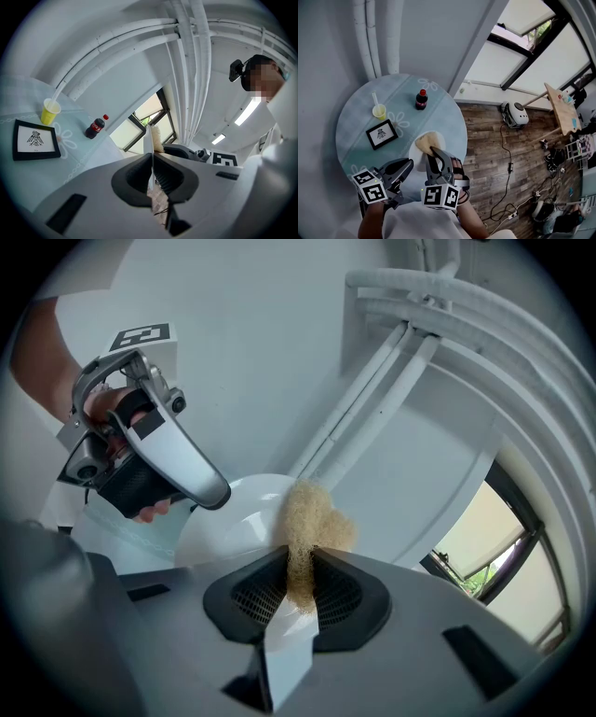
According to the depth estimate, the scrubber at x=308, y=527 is one hundred six millimetres from the camera.
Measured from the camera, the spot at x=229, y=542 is ninety-three millimetres away.
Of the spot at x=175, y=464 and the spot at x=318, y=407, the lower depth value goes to the spot at x=175, y=464.
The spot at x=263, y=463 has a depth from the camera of one thousand fourteen millimetres.
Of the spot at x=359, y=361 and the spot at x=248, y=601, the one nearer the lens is the spot at x=248, y=601.
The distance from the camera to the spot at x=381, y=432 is seven hundred twenty-three millimetres.
